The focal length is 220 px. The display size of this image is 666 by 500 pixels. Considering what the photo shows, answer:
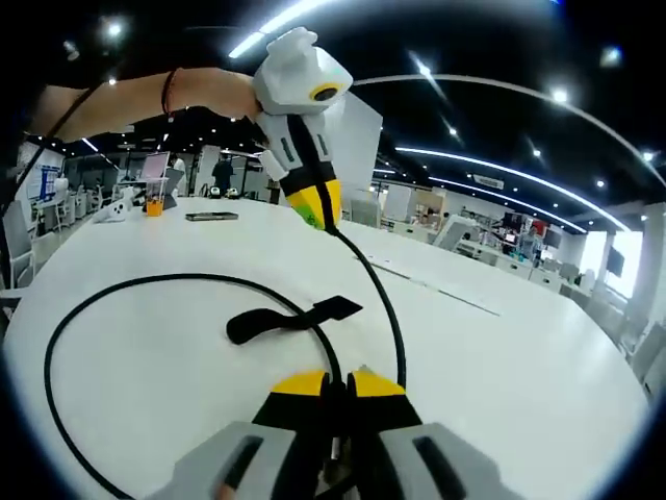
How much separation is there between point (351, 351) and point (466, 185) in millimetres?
6251

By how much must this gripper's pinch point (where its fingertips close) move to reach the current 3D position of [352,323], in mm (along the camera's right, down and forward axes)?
(5, -3, 70)

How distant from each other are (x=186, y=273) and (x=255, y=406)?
19.9cm

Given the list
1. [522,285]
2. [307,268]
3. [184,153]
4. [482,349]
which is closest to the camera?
[482,349]

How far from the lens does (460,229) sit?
1023 mm

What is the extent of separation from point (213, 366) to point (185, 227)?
456 millimetres

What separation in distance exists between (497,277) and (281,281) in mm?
636

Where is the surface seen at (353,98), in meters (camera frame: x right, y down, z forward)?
(0.272, -2.467, 2.520)

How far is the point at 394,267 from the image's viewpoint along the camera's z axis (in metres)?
0.408

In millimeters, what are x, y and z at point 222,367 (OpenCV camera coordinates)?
(-70, 63, 114)

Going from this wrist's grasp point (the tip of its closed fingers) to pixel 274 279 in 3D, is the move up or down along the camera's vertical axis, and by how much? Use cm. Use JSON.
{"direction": "up", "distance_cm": 3.9}

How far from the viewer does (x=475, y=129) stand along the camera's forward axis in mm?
2710

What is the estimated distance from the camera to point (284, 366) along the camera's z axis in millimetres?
131

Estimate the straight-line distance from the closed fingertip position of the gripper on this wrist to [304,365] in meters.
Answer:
0.034

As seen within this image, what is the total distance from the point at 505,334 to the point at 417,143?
5.111 m

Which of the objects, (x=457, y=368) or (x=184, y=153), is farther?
(x=184, y=153)

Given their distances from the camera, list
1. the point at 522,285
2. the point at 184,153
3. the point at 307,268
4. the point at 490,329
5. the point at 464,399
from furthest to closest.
the point at 184,153 → the point at 522,285 → the point at 307,268 → the point at 490,329 → the point at 464,399

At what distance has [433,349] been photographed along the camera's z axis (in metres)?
0.173

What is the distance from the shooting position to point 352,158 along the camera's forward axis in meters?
2.916

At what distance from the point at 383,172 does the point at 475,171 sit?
2494 millimetres

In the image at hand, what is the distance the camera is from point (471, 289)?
368 millimetres

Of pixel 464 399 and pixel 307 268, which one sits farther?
pixel 307 268

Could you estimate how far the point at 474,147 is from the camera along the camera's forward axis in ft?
10.947

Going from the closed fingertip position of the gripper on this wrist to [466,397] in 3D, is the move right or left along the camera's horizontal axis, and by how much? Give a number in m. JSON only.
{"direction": "right", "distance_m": 0.083}

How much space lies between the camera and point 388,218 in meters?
2.368

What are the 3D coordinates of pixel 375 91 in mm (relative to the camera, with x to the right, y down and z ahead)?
(636, -2762, 2597)

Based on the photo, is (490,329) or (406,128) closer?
(490,329)
